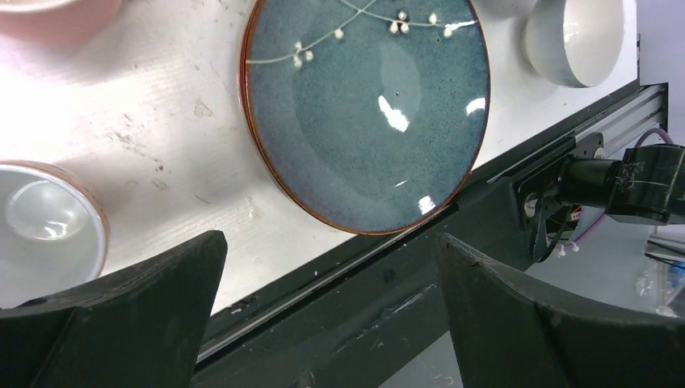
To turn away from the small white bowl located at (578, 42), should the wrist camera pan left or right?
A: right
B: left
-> B
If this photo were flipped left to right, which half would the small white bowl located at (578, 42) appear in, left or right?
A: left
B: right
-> A
